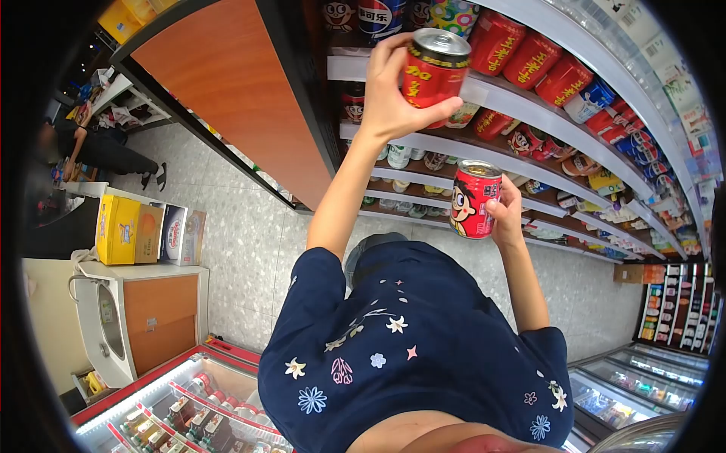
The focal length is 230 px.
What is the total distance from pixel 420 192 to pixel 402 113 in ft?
2.519

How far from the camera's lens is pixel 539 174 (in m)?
0.524

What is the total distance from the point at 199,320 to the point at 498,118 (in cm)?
204.4

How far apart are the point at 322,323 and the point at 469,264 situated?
1.425 m

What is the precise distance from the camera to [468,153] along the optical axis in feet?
1.766

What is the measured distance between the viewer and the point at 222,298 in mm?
1440

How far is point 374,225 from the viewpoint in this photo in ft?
4.800

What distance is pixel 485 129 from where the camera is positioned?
418 millimetres

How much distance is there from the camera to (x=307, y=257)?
1.135 ft

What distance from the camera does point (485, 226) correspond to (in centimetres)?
27.3

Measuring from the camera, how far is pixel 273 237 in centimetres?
148.0

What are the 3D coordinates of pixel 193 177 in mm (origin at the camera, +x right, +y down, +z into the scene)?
(-1613, -571, 1512)

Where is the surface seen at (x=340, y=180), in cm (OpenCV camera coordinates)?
(-4.6, -8.1, 29.3)

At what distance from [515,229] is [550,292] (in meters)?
1.901

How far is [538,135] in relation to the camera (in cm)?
36.8

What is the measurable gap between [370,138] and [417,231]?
1276 mm

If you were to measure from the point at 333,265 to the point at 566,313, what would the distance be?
2384mm

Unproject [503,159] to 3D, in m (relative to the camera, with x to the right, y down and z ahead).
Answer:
(0.340, -0.220, 0.525)
